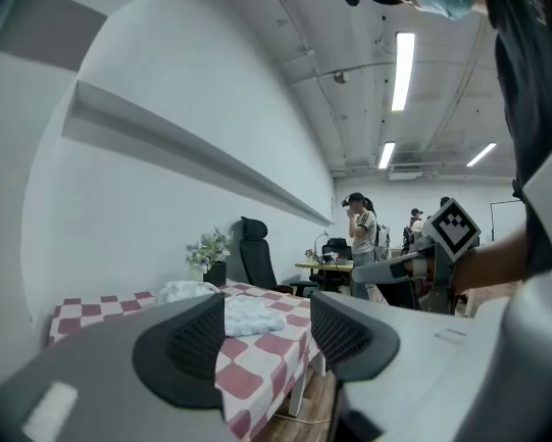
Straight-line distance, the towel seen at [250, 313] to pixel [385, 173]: 541.6 centimetres.
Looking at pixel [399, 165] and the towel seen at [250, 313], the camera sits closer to the towel seen at [250, 313].
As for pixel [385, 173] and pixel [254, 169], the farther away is pixel [385, 173].
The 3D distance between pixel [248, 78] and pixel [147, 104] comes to 96.7 centimetres.
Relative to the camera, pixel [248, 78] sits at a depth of 97.7 centimetres.
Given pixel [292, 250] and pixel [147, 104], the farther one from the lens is pixel [292, 250].
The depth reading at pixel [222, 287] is 71.0 centimetres.
